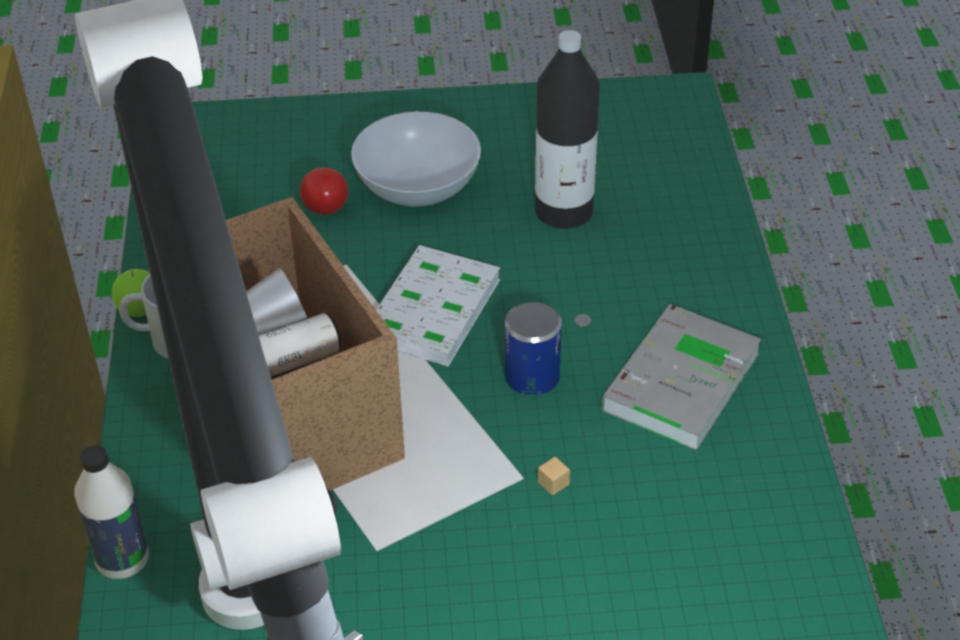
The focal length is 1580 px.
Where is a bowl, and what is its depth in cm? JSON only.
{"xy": [416, 157], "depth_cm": 245.7}
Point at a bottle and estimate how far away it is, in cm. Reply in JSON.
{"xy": [566, 136], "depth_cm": 222.6}
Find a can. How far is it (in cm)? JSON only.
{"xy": [300, 343], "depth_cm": 195.5}
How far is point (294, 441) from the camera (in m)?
1.90
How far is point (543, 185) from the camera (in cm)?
230.8
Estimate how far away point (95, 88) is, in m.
1.34
